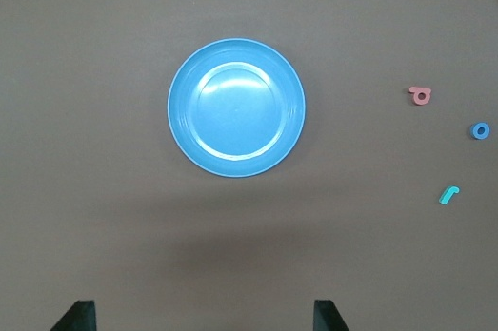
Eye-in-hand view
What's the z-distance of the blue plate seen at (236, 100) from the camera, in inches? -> 21.4 inches
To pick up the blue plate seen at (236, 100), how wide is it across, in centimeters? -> 19.6 centimeters
